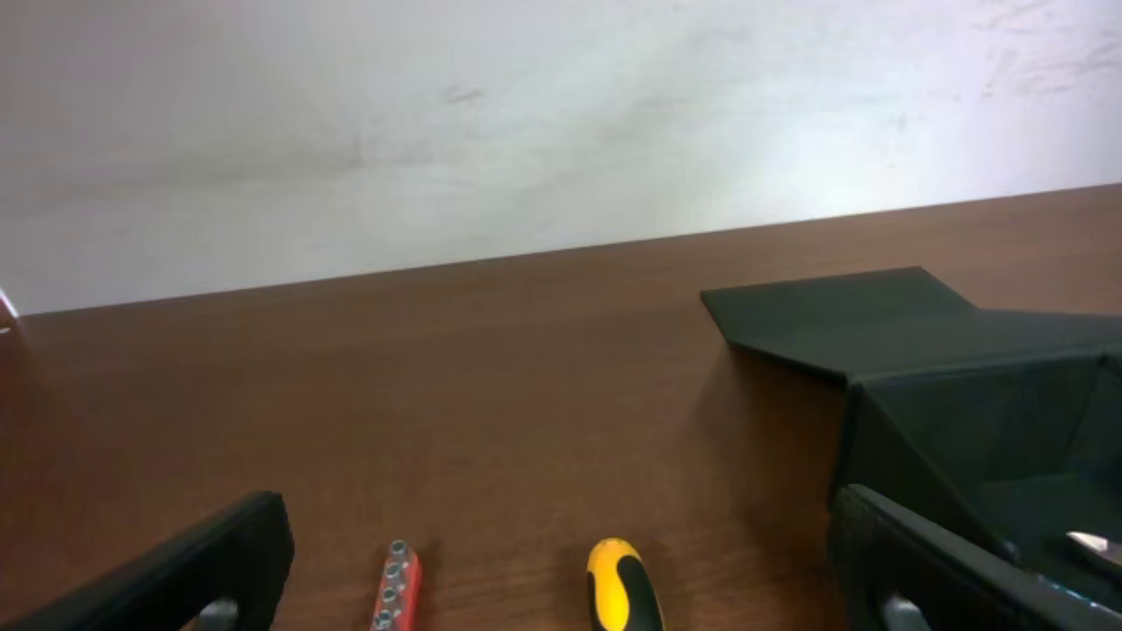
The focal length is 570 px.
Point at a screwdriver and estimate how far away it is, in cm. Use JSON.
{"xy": [609, 588], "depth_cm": 24.1}
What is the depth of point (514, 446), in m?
0.369
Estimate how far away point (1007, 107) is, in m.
0.606
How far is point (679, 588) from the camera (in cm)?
27.1
